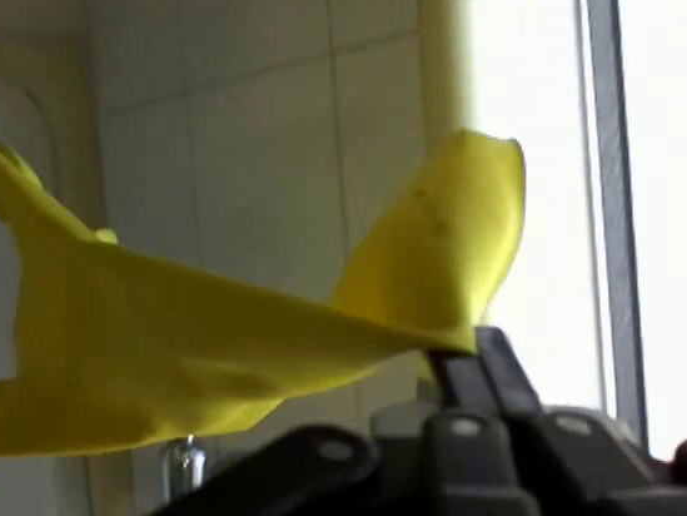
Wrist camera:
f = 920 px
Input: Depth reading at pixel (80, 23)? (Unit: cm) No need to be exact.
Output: 55 centimetres.
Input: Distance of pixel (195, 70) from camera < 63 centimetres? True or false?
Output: True.
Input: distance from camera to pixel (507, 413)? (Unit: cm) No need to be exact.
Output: 14 centimetres.
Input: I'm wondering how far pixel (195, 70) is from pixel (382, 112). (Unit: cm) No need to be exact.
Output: 13 centimetres.
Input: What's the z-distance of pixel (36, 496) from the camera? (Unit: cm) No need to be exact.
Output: 68 centimetres.
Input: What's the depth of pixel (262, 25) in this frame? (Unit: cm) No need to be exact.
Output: 45 centimetres.
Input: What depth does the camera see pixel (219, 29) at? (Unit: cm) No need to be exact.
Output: 47 centimetres.
